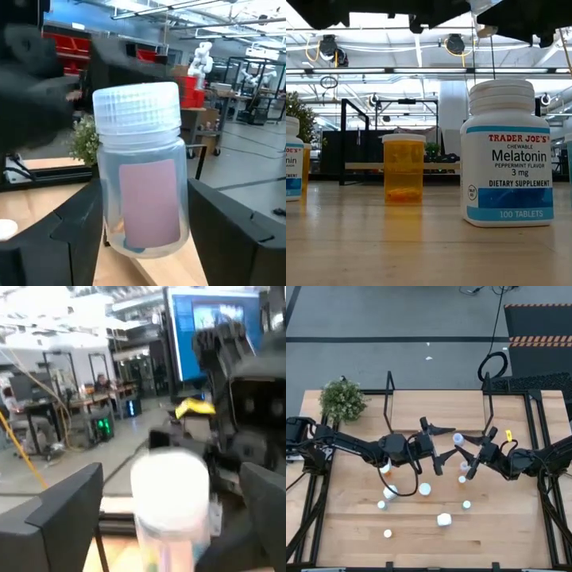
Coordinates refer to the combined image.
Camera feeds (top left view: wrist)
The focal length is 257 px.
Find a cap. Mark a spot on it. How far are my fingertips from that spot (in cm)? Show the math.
Where the fingertips would meet: at (142, 187), depth ≈ 10.9 cm
Cap: at (136, 107), depth ≈ 8.7 cm
Ahead = object depth - fingertip depth = 8.7 - 10.9 = -2.2 cm
Right of the fingertips ≈ -0.4 cm
Down from the fingertips ≈ -3.1 cm
Total distance = √(ahead² + right² + down²) = √((-2.2)² + (-0.4)² + (-3.1)²) = 3.8 cm
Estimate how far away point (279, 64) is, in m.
4.874
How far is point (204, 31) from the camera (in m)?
5.077
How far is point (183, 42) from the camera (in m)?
5.182
